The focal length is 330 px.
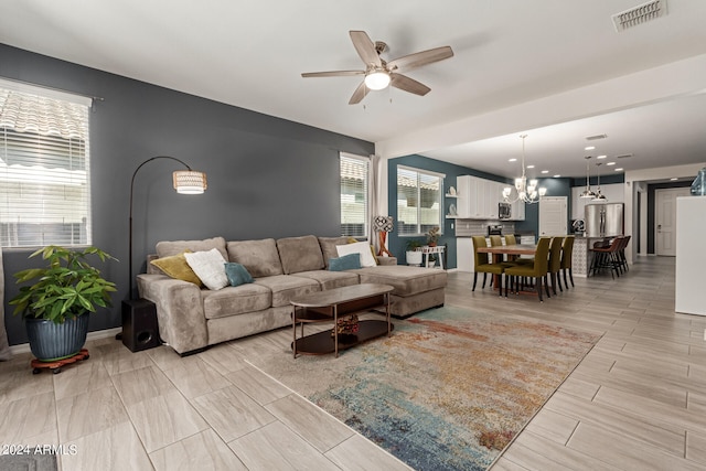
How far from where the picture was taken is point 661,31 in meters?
2.77

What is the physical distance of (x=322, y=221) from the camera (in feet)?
18.0

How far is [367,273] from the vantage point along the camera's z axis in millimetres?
4375

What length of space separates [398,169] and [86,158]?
509cm

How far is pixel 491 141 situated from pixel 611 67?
2701 mm

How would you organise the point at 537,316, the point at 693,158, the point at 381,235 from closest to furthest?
1. the point at 537,316
2. the point at 381,235
3. the point at 693,158

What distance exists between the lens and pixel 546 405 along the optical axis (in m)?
2.06

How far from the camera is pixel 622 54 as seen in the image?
10.3 feet

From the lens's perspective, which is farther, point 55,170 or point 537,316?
point 537,316

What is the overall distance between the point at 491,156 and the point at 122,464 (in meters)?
7.65

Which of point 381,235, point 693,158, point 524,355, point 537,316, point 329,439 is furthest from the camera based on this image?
point 693,158

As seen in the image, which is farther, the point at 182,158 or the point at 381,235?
the point at 381,235

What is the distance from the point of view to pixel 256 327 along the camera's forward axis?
3330mm

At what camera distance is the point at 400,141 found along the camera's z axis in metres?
6.02

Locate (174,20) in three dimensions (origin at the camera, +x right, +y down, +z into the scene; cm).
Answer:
(-140, -169, 261)

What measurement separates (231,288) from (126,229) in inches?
54.6

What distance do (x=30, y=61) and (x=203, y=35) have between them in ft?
5.68

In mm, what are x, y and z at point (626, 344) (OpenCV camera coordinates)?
(2538, 1015, 3084)

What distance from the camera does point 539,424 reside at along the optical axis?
6.12ft

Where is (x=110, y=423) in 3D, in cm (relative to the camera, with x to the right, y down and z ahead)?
(-139, 108, 191)

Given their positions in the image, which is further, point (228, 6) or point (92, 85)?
point (92, 85)

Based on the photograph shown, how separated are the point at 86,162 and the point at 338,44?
2771mm

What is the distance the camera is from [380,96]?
4.13m
